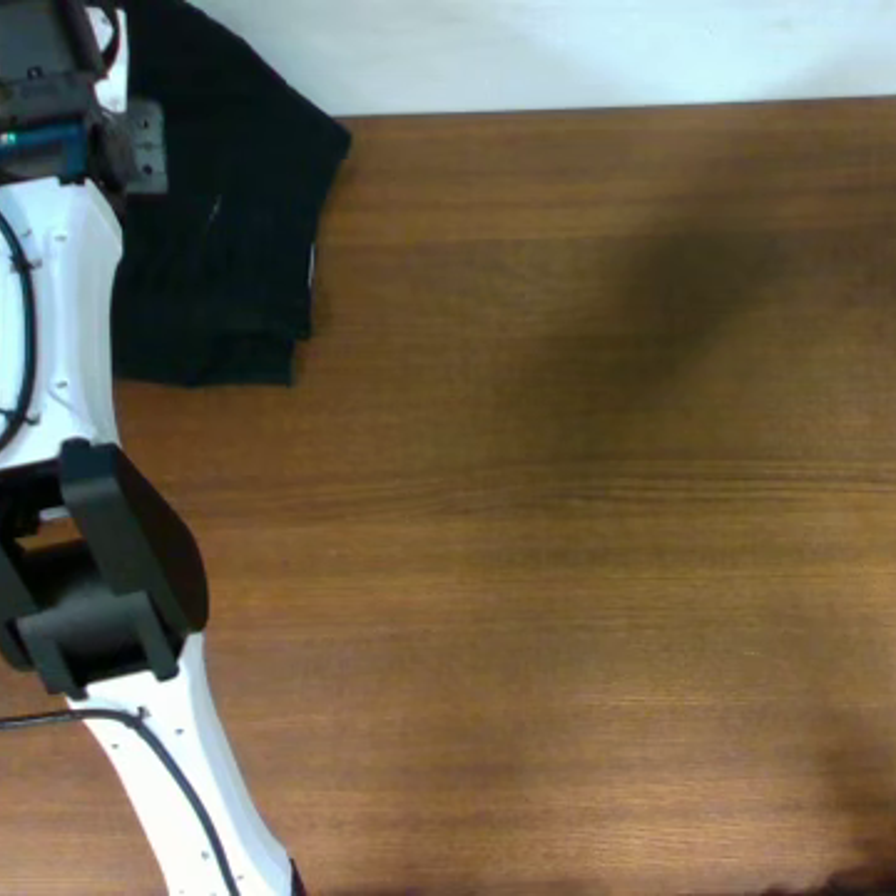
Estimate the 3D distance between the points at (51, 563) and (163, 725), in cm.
10.3
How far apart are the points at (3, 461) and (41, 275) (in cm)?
10.9
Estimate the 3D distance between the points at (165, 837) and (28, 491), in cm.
21.3
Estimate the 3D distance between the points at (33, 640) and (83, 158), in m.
0.26
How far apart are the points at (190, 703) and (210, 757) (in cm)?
4.2
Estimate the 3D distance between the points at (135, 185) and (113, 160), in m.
0.18
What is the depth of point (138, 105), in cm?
79.7
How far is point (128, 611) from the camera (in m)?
0.56
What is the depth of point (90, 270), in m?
0.61
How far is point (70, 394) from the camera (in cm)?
54.8
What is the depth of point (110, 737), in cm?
59.6
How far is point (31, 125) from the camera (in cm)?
63.3
